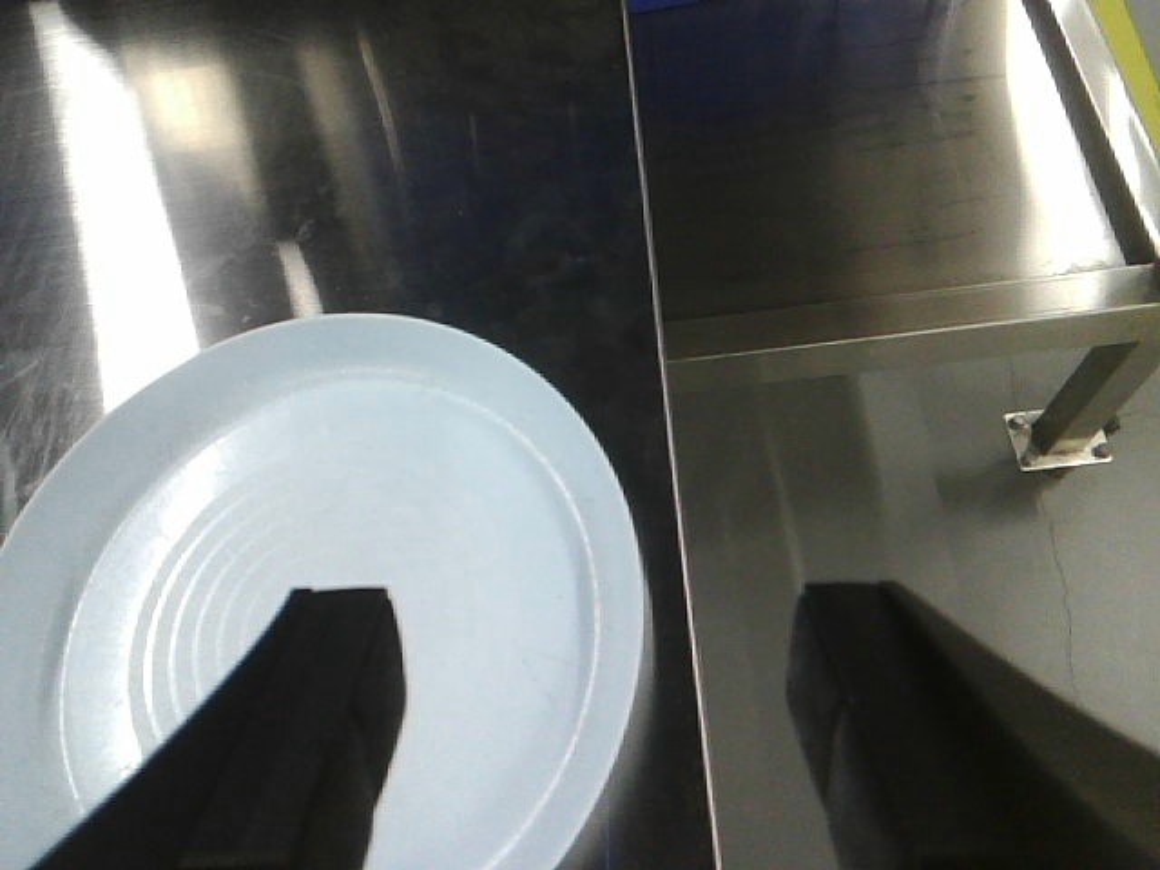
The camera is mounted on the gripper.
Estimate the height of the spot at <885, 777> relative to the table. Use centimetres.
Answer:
approx. 15.1 centimeters
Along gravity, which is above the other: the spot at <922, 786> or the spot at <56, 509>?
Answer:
the spot at <922, 786>
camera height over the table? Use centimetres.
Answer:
approx. 24.2 centimeters
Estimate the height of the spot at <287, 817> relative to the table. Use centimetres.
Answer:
approx. 16.5 centimeters
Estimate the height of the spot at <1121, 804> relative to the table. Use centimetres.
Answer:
approx. 15.9 centimeters
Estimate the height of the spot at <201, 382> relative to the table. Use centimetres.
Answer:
approx. 2.2 centimeters
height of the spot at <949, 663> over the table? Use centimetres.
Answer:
approx. 14.4 centimeters
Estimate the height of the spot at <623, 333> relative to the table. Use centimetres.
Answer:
approx. 0.0 centimeters
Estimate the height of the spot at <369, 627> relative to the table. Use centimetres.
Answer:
approx. 14.8 centimeters
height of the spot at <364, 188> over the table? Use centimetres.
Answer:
approx. 0.0 centimeters
